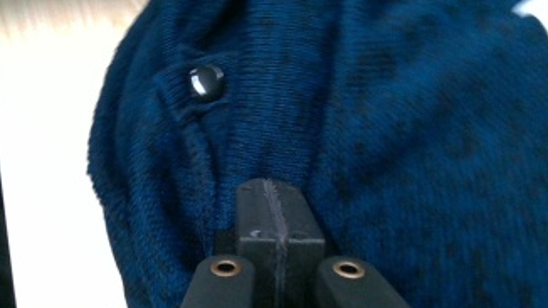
[request] Set the gripper width for the dark button: how wide is it? Roughly is fine.
[reply] Roughly 1 cm.
[request] please estimate depth for the knit
Roughly is fine.
[reply] Roughly 11 cm.
